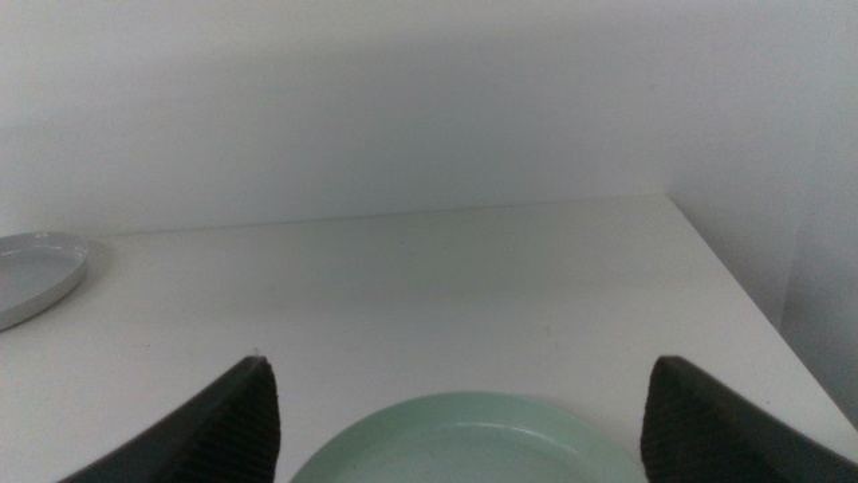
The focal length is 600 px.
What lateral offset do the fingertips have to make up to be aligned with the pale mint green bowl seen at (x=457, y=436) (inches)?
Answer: Best guess: 0.4 inches right.
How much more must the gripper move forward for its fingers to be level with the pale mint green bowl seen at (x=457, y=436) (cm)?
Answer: Roughly 19.2 centimeters.
